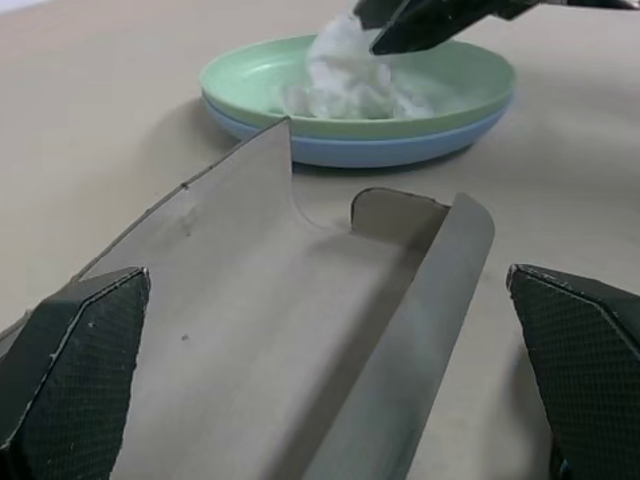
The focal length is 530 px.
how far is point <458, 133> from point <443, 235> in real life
10.2 cm
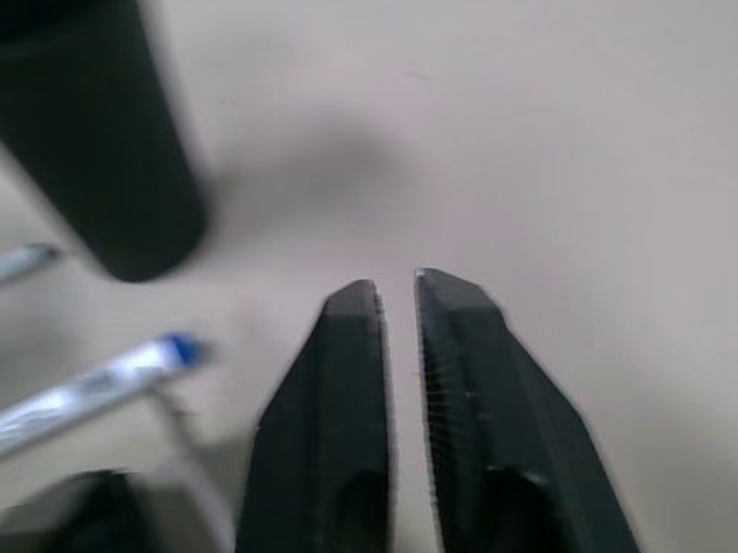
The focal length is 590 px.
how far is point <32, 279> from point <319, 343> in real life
24.4 cm
